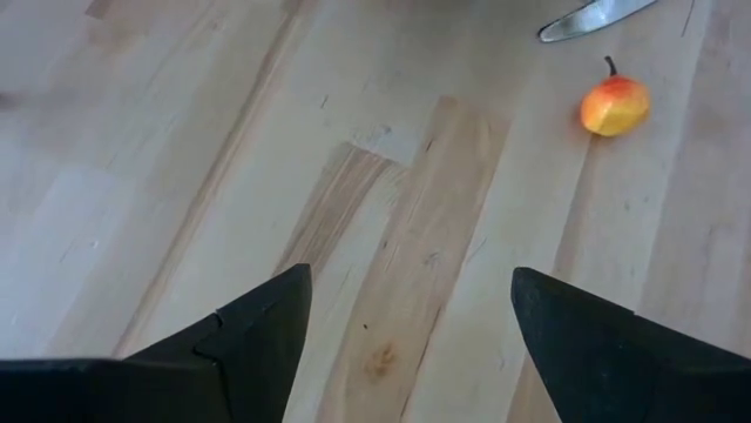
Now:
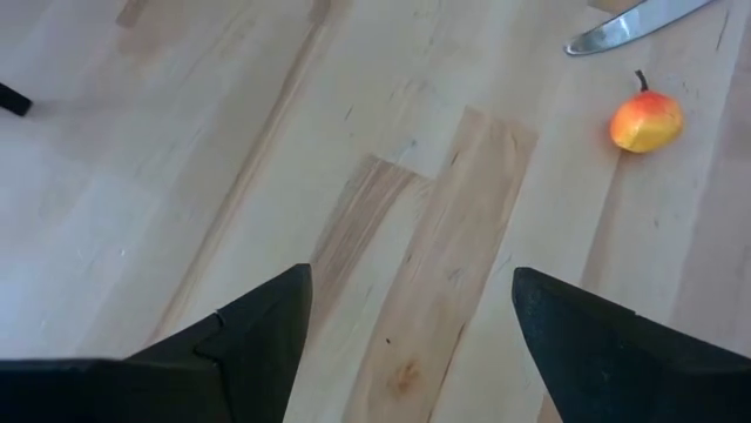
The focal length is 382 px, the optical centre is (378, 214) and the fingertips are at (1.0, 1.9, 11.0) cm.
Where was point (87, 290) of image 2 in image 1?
[61, 282]
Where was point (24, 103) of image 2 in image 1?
out of view
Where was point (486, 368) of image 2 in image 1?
[462, 351]
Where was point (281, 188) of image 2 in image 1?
[256, 177]
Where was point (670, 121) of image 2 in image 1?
[638, 105]
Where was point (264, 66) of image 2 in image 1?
[238, 56]
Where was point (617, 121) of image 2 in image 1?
[587, 106]
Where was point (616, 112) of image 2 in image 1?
[586, 97]
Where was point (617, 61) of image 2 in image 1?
[588, 47]
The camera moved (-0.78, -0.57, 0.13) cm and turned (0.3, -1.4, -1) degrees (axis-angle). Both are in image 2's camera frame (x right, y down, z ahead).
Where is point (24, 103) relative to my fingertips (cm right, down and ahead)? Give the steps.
Same point in image 1: out of view, so can't triangulate
Depth ~ 21.5 cm
Right of the camera ~ -20.3 cm
Down from the camera ~ -6.3 cm
Offset = (right, down, depth) - fingertips = (-20.3, -6.3, 21.5) - (1.0, 1.9, 11.0) = (-21.3, -8.2, 10.5) cm
Would closing now pinch that exact spot? no
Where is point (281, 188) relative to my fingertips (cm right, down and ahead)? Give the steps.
Same point in image 1: (256, 177)
Lens distortion: small
Without the rotation = (256, 177) rotated by (-0.3, 1.4, 1) degrees = (267, 177)
Disparity in x = 267 - 281 = -14 px
Pixels from centre = 267 - 378 = -111 px
Depth = (focal length * move right - pixels from centre * move ahead) / disparity = (382 * (-0.78) - (-111) * 0.13) / (-14) = (-297.96 - (-14.43)) / (-14) = -283.53 / (-14) = 20.3 cm
Right of the camera = (x - centre x) * depth / focal length = (281 - 378) * 20.3 / 382 = -5.2 cm
Down from the camera = (y - centre y) * depth / focal length = (188 - 214) * 20.3 / 382 = -1.4 cm
Offset = (right, down, depth) - fingertips = (-5.2, -1.4, 20.3) - (1.0, 1.9, 11.0) = (-6.2, -3.3, 9.3) cm
Would closing now pinch that exact spot? no
